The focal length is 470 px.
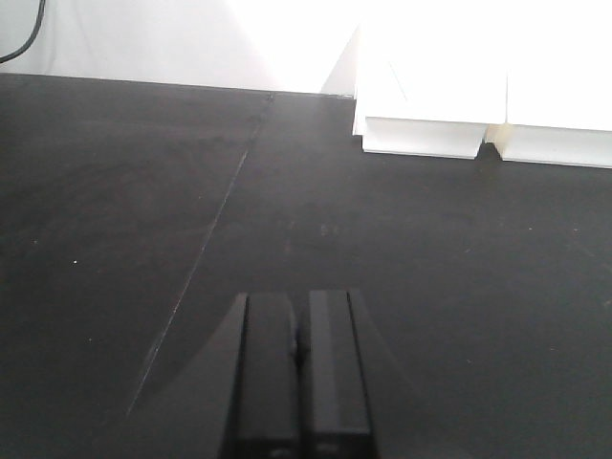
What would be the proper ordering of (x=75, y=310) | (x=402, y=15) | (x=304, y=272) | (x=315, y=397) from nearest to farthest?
(x=315, y=397)
(x=75, y=310)
(x=304, y=272)
(x=402, y=15)

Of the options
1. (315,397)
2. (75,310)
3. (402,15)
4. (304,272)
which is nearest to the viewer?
(315,397)

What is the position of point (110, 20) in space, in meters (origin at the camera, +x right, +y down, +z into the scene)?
(-0.278, -0.282, 0.715)

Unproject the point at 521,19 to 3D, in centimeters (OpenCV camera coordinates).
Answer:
(31.3, -26.1, 65.9)

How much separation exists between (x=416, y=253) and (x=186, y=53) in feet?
1.685

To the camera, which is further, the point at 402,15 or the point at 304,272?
the point at 402,15

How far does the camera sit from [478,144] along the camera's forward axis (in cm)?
52.8

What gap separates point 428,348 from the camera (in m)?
0.306

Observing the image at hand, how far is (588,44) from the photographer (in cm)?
60.9

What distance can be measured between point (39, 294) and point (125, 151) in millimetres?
236

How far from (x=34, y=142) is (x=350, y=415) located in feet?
1.886

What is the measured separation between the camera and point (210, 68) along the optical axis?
2.425ft

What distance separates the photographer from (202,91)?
715 mm

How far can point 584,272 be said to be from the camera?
0.380 m

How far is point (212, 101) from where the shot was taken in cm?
67.8

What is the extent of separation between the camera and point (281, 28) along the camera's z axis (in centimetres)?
69.7

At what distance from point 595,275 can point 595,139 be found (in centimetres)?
19.5

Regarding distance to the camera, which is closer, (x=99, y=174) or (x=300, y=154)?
(x=99, y=174)

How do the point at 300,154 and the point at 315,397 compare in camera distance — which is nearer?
the point at 315,397

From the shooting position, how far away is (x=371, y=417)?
73 mm

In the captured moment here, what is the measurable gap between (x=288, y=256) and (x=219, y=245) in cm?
5.9

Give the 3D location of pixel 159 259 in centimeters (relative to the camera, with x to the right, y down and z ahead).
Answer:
(-10.7, 4.1, 37.3)

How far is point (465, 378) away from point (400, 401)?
0.240 meters
